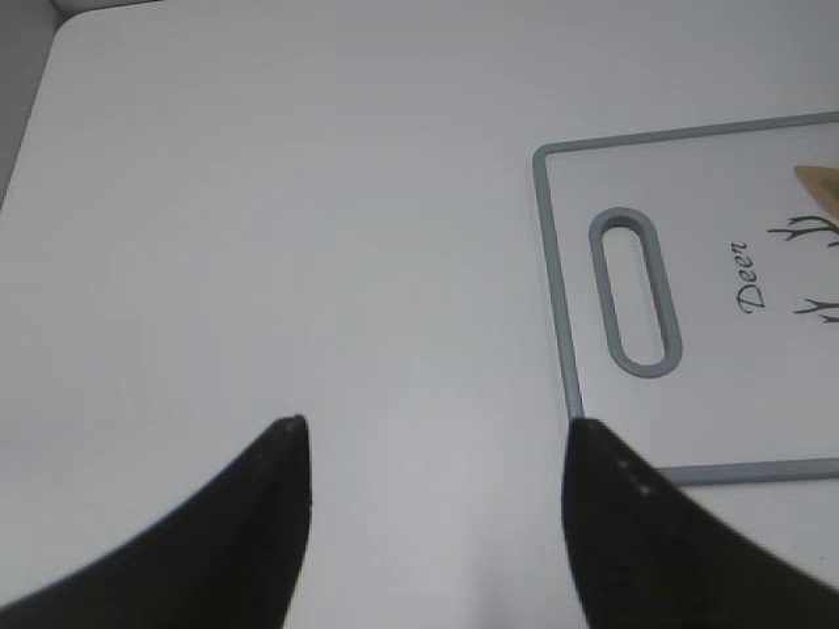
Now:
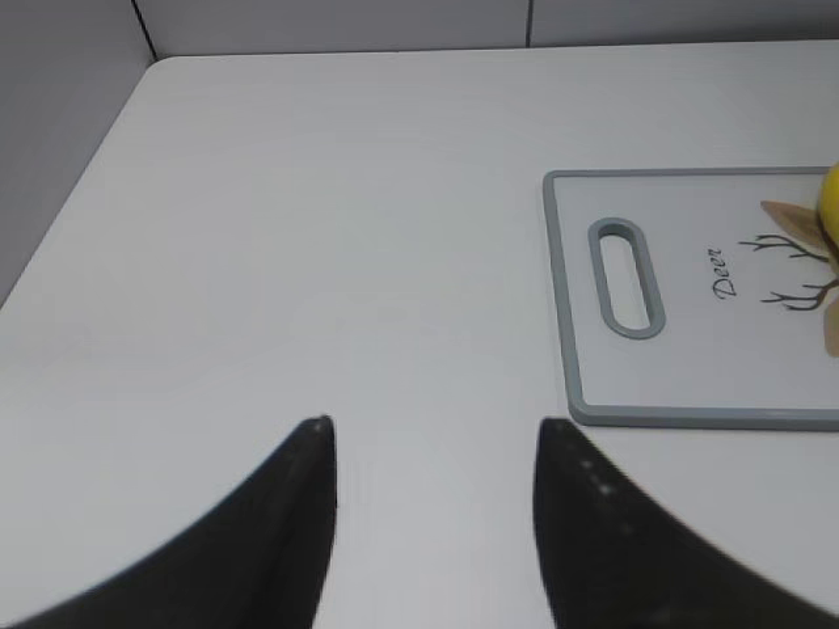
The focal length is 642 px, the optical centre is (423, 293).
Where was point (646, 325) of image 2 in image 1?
[660, 359]
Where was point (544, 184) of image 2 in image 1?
[535, 164]
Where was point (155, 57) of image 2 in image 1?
[61, 13]
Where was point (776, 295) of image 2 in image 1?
[812, 303]
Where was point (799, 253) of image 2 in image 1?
[837, 239]
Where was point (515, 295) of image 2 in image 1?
[509, 324]
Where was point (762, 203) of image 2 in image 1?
[796, 170]
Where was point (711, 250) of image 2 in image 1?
[734, 245]
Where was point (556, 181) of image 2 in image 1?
[549, 159]
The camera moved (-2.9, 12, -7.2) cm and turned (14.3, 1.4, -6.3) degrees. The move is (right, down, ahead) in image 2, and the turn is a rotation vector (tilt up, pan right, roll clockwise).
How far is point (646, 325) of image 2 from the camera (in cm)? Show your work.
Match in image 1: (660, 359)
Lens distortion: small
Corrected for the turn = (660, 359) rotated by (-14.3, -1.4, 6.3) degrees = (639, 554)
Parallax in y = 554 − 325 = 229 px
Pixels from centre = 554 − 293 = 261 px
Depth = (focal length × move down − pixels from centre × move ahead) ÷ parallax = (642 × 12 − 261 × (-7.2)) ÷ 229 = (7704 − (-1879.2)) ÷ 229 = 9583.2 ÷ 229 = 41.8 cm
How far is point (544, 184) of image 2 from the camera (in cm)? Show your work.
Match in image 1: (535, 164)
Lens distortion: small
Corrected for the turn = (535, 164) rotated by (-14.3, -1.4, 6.3) degrees = (522, 338)
Parallax in y = 338 − 184 = 154 px
Pixels from centre = 338 − 293 = 45 px
Depth = (focal length × move down − pixels from centre × move ahead) ÷ parallax = (642 × 12 − 45 × (-7.2)) ÷ 154 = (7704 − (-324)) ÷ 154 = 8028 ÷ 154 = 52.1 cm
